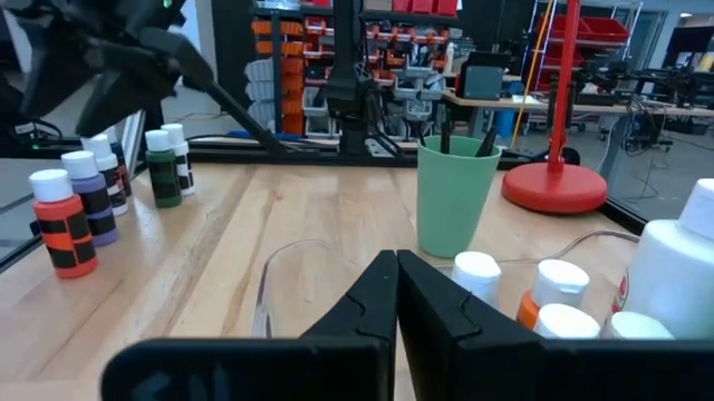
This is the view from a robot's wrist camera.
If this photo were rotated 180 degrees, would the white cap near (50, 183) end up right of centre? yes
After rotating the image 360 degrees, does the orange bottle near (58, 207) appear to the left of the green cup? yes
Would choosing the white cap near (50, 183) be an error if the request was for whichever of the white cap near (50, 183) and the green cup is further left in the image? no
Suppose the picture is shown in a mirror. Does the orange bottle near (58, 207) then appear on the left? no
